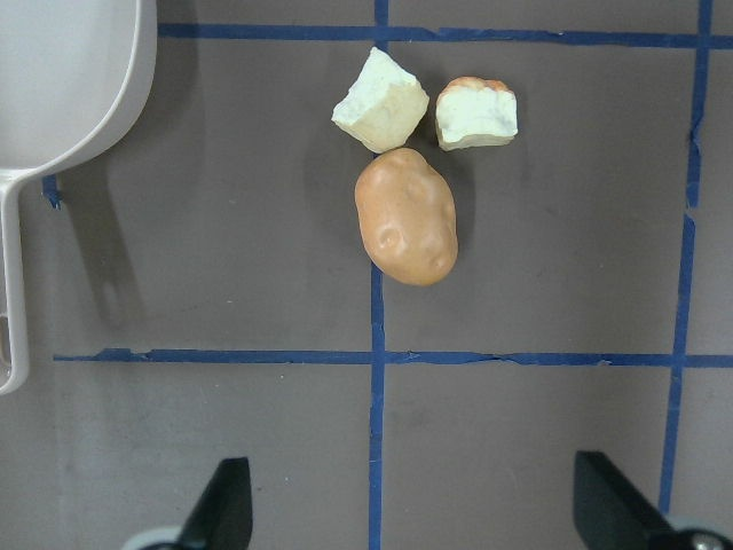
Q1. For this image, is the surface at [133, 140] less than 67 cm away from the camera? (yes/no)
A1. yes

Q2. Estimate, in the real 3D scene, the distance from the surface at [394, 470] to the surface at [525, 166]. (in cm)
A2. 24.3 cm

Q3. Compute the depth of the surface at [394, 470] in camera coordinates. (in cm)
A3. 40.0 cm

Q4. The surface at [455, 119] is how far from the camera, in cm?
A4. 33.3 cm

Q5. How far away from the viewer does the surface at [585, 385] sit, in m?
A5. 0.396 m

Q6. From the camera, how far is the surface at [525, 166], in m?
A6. 0.379 m

